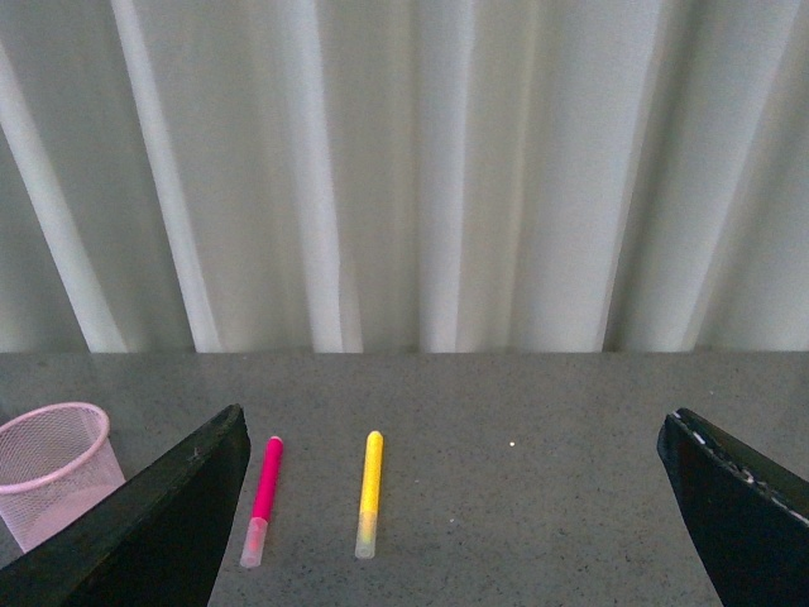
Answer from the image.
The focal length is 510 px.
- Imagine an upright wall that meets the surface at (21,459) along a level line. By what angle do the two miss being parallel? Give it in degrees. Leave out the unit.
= 24
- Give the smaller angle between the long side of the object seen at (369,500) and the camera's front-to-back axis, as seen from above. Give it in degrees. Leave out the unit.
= 2
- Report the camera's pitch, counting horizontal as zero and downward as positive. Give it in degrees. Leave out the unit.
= 28
